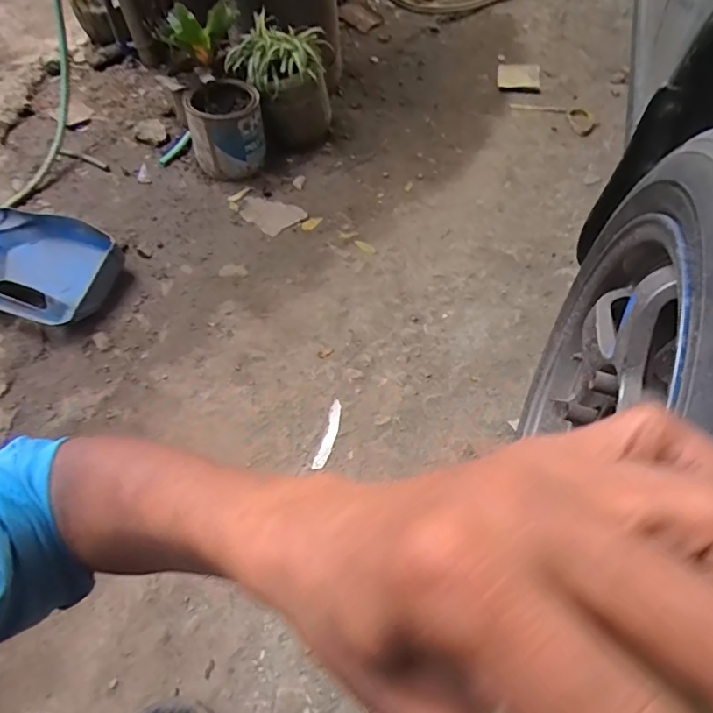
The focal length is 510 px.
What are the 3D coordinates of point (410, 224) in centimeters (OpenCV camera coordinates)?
(11.4, -27.9, 106.3)

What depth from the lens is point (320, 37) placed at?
1.082m

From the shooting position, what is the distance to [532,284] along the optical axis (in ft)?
3.108

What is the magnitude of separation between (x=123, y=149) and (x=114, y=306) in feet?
1.590

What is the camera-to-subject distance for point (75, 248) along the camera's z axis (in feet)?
3.137

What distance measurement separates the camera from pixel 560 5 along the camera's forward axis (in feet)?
5.461

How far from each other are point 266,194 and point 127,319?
40.2 centimetres

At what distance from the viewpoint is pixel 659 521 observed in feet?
0.352

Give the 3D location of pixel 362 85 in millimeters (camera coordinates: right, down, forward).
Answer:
(17, -748, 1388)

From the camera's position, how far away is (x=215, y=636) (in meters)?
0.635

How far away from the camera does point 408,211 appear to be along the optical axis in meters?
1.102

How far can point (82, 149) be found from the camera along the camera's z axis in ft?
3.961

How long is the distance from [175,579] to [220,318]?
43.1 centimetres

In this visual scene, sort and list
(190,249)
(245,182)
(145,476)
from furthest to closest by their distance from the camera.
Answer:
(245,182) → (190,249) → (145,476)

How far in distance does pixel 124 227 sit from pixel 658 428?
43.70 inches

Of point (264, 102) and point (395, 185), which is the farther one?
point (395, 185)

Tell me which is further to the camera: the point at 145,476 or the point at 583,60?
the point at 583,60

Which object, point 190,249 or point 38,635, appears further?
point 190,249

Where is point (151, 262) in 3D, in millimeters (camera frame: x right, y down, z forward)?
(-403, -186, 1002)

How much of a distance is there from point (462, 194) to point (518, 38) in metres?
0.760

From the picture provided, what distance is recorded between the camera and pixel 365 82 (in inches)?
54.77

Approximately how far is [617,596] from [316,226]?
101.6cm

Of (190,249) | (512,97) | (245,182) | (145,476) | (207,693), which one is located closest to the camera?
(145,476)
